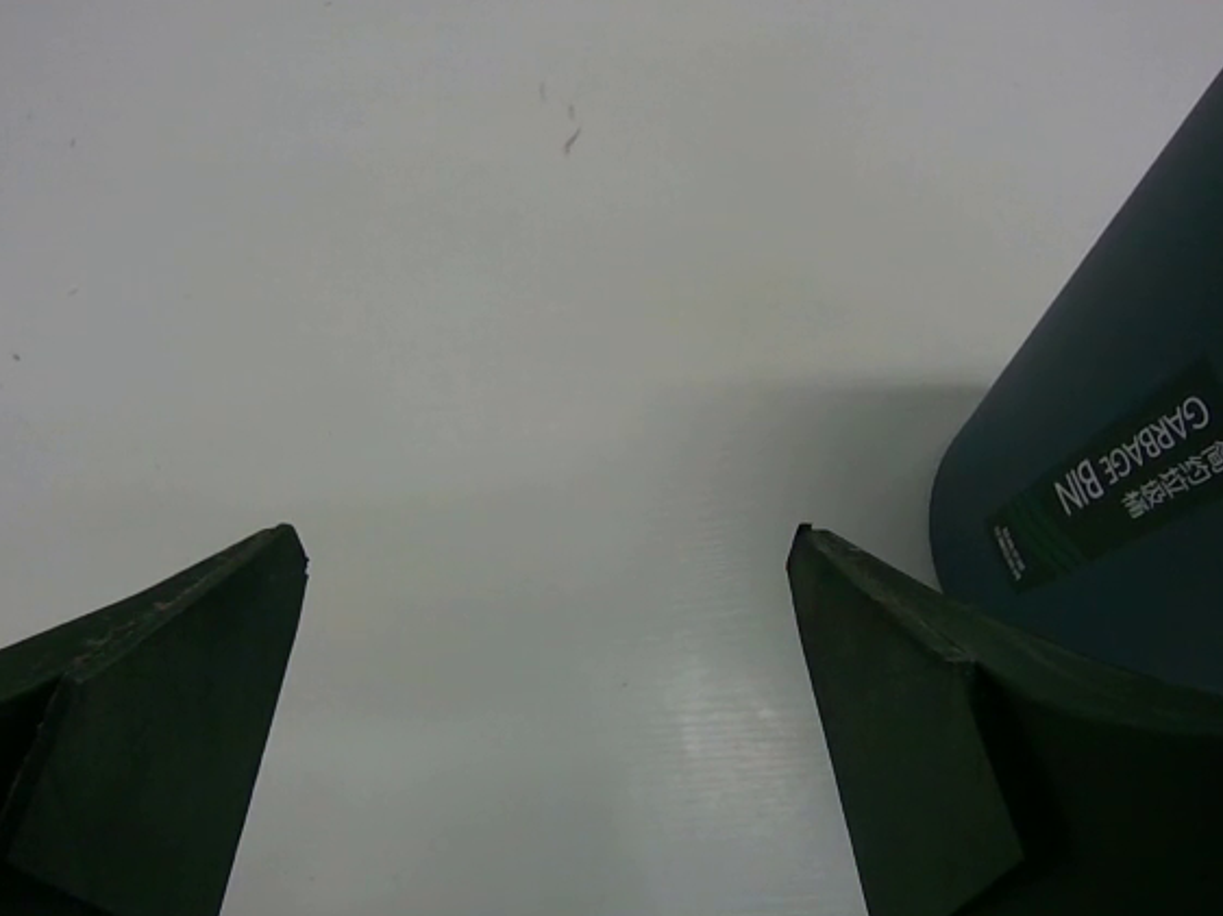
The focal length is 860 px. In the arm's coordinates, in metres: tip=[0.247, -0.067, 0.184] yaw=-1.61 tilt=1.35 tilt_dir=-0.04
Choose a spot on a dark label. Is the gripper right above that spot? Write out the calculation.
Dark label: at (1180, 451)
Where the gripper would land: (561, 722)
Gap right in the picture ≈ 0.138 m
Gap up in the picture ≈ 0.029 m
Picture right, in the arm's axes = (cos(yaw), sin(yaw)) = (cos(-1.61), sin(-1.61)) = (-0.039, -0.999)
Picture up, in the arm's axes = (-sin(yaw), cos(yaw)) = (0.999, -0.039)
Move = gap right · picture right + gap up · picture up = 0.138 · (-0.039, -0.999) + 0.029 · (0.999, -0.039) = (0.024, -0.139) m
New position = tip + move = (0.247, -0.067) + (0.024, -0.139) = (0.271, -0.206) m
Distance to move = √(0.024² + (-0.139)²) = 0.141 m
Lined up (within 0.02 m)? 0.141 ≥ 0.02, so no
